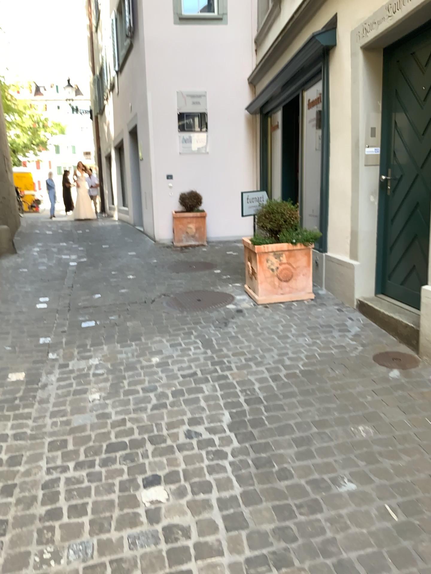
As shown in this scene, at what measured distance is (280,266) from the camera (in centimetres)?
440

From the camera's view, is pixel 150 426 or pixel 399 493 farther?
pixel 150 426

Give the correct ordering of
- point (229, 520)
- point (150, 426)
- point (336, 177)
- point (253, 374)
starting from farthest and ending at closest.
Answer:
1. point (336, 177)
2. point (253, 374)
3. point (150, 426)
4. point (229, 520)

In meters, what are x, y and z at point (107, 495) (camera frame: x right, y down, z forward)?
(-0.47, 0.90, 2.07)

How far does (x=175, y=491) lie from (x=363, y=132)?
3.16 metres

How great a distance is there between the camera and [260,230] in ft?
15.1

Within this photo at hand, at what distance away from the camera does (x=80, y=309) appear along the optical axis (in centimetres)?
466

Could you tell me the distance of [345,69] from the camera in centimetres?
412

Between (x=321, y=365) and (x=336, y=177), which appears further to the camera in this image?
(x=336, y=177)

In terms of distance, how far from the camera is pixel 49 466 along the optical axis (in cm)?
227

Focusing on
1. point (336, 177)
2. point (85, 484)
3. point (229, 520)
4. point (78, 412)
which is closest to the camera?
point (229, 520)

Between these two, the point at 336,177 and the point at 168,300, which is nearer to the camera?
the point at 336,177

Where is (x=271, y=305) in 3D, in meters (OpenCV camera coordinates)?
(0.51, 0.18, 4.49)

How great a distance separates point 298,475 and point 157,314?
2.51 metres

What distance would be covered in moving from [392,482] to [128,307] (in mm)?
3108

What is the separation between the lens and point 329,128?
4.54 metres

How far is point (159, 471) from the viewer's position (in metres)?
2.21

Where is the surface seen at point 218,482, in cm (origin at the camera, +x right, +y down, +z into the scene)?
(1, 87, 212)

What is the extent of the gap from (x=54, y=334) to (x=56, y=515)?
2.21 m

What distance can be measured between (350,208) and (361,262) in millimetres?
482

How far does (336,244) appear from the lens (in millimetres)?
4570

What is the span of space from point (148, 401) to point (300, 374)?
0.97 m

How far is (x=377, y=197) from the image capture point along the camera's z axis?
13.2 ft
